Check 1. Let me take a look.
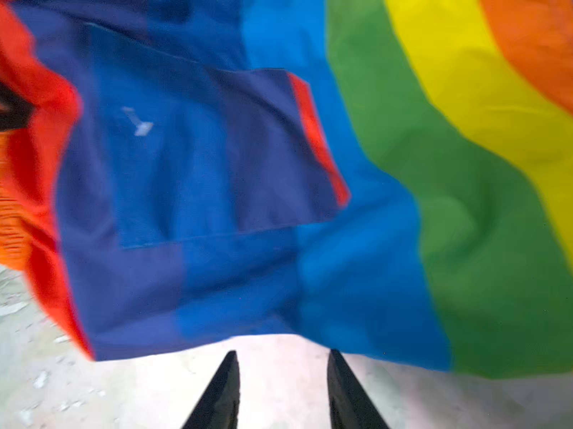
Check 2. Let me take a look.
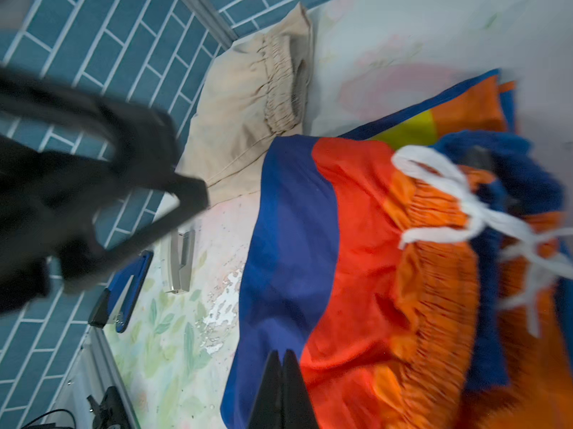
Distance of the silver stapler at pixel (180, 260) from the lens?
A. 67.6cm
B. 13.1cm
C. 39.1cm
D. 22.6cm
C. 39.1cm
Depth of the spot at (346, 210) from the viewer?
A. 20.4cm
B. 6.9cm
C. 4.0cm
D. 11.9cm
A. 20.4cm
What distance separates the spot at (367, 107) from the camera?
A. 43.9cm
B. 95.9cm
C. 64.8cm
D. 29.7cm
D. 29.7cm
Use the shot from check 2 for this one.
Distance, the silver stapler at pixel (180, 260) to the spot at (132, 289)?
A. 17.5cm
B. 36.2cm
A. 17.5cm
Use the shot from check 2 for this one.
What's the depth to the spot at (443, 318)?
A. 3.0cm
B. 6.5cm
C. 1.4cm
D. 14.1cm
D. 14.1cm
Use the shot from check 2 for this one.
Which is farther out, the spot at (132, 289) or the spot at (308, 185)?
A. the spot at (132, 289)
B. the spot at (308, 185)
A. the spot at (132, 289)
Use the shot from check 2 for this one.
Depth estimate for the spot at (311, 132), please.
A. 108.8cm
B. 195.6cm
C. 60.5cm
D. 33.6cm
D. 33.6cm
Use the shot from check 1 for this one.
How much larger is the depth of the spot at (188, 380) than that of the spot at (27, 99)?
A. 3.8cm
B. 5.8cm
A. 3.8cm
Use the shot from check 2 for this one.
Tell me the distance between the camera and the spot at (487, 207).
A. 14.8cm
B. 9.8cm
A. 14.8cm
